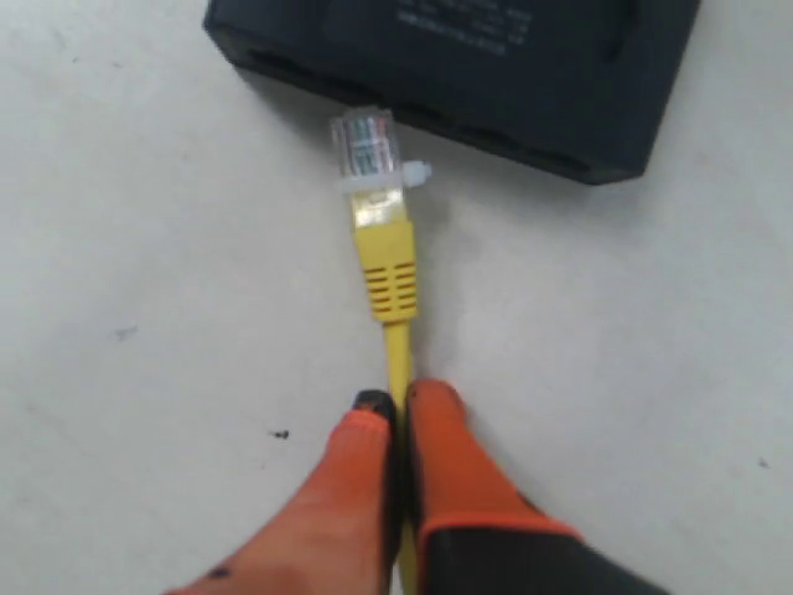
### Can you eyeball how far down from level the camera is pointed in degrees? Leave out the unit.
83

